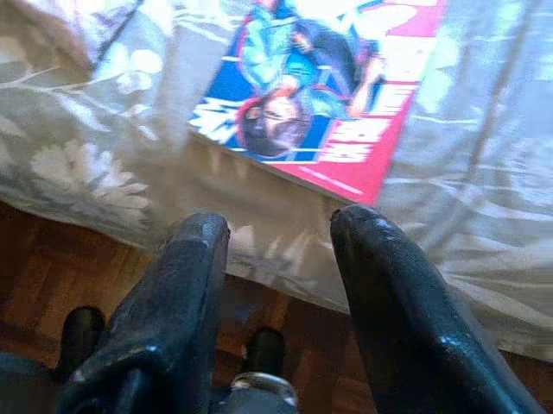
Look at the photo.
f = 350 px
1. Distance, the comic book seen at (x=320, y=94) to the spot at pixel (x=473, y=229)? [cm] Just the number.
16.0
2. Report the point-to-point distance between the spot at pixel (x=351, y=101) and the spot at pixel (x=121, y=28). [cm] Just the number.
19.2
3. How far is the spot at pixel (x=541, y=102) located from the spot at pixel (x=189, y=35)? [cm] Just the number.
29.2
